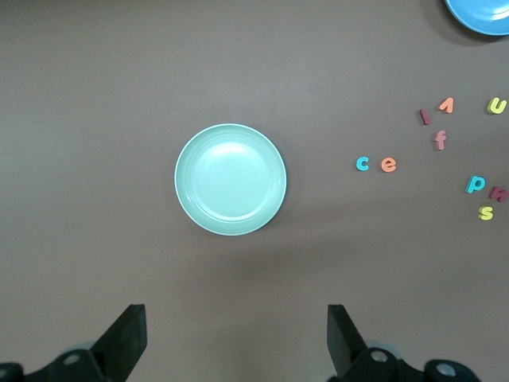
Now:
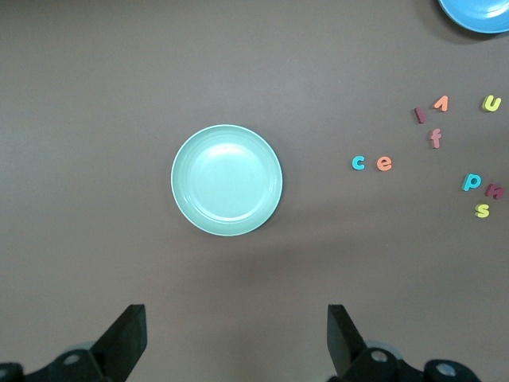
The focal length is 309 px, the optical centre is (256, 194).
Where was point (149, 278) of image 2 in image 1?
[151, 276]
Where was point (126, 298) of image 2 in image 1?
[127, 298]
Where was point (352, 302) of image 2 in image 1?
[353, 302]
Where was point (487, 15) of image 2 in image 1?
[493, 17]
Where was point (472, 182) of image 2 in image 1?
[476, 184]
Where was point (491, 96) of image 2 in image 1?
[497, 99]
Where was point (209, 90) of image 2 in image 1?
[214, 89]
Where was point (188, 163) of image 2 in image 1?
[191, 162]
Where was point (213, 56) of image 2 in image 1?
[218, 54]
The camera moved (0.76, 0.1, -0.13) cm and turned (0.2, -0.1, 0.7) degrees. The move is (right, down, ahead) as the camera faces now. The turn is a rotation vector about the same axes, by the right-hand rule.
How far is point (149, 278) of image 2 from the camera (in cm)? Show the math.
Match in image 1: (151, 276)
Lens distortion: small
With the camera's turn undone = (151, 276) rotated by (-0.2, 0.1, -0.7) degrees = (153, 278)
Shift in x = 153 − 149 = 4 px, too small to triangulate
Depth by eye ≈ 60.2 cm
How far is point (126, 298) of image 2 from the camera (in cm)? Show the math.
Match in image 1: (127, 298)
Lens distortion: small
With the camera's turn undone = (127, 298) rotated by (-0.2, 0.1, -0.7) degrees = (129, 301)
Shift in x = 129 − 126 = 3 px, too small to triangulate
Depth by eye ≈ 61.1 cm
